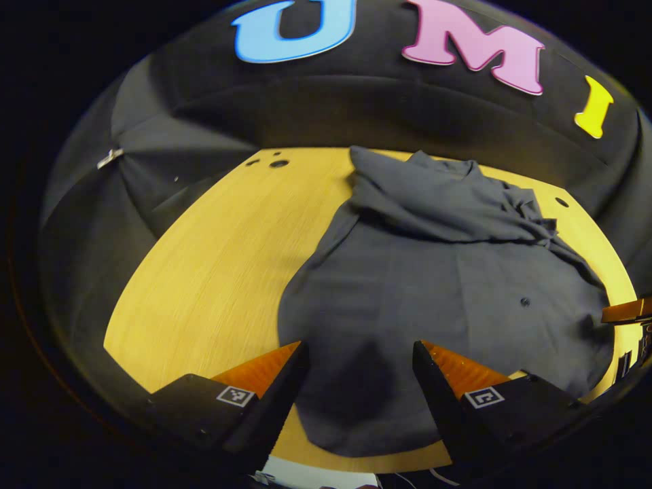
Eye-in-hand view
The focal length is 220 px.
How far off is the shirt at (x=445, y=293) from whoever took this picture? Answer: 0.216 metres
How much is the distance from the point at (x=263, y=279) to the shirt at (x=445, y=293)? Answer: 0.222 metres
how far away is the point at (x=521, y=356) from the camera in this shot Answer: 0.132 metres
How far does the camera sit from the point at (x=263, y=279)? Answer: 0.266 metres
How far away from the viewer does the point at (x=523, y=161) sit? Answer: 0.396 metres
How far is the point at (x=222, y=266) from where the picture was taken? Answer: 0.290 metres
the depth at the point at (x=375, y=226)? Answer: 0.311 metres
Compute the depth of the point at (x=420, y=275) in camera coordinates. Answer: 0.239 metres
